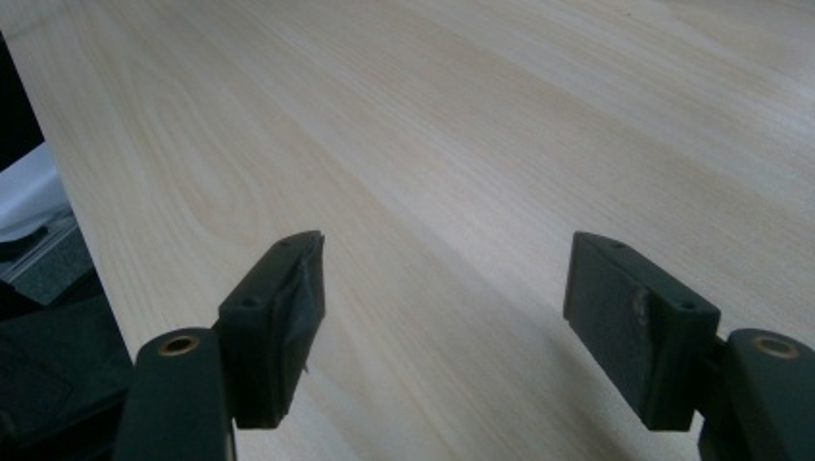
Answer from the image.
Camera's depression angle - 61 deg
